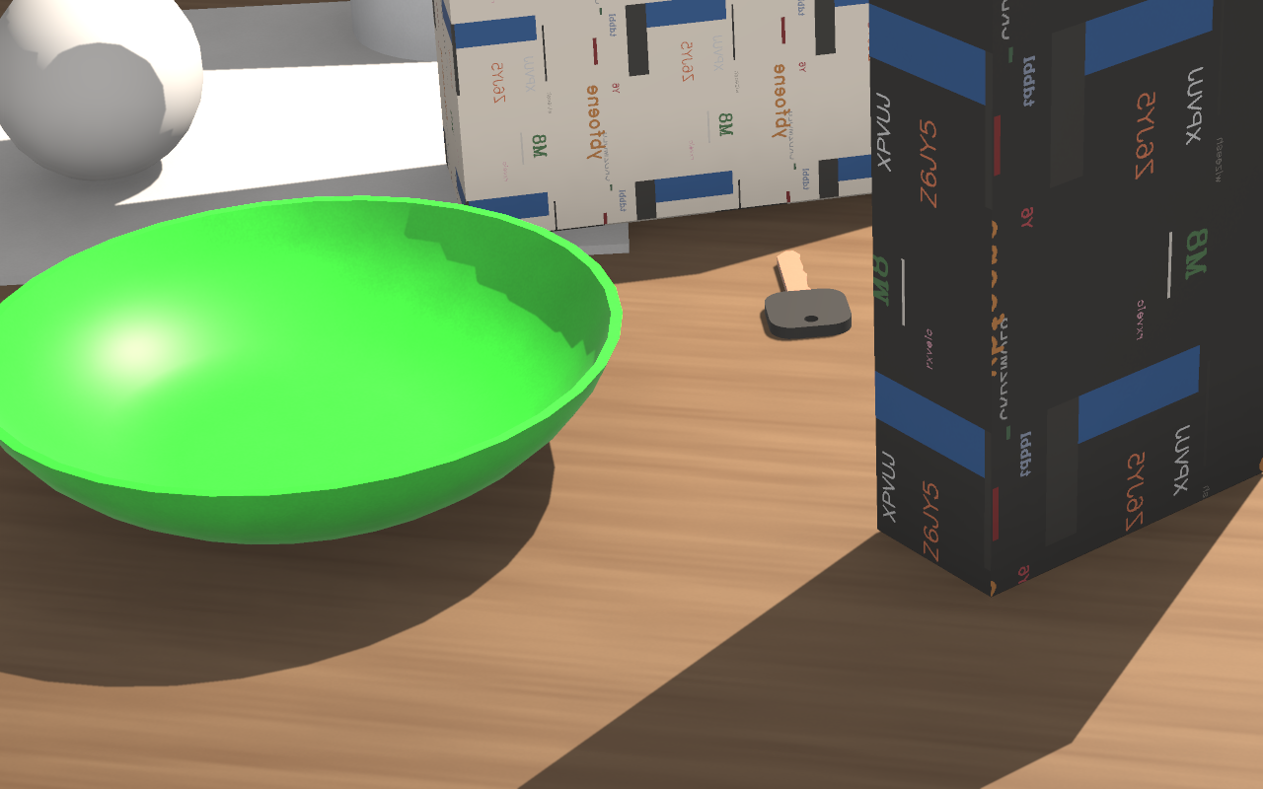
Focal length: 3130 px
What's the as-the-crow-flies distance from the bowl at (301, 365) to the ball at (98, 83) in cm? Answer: approximately 13.7 centimeters
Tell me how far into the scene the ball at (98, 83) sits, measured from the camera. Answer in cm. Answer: approximately 94.3 centimeters
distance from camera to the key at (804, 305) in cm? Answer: approximately 88.1 centimeters
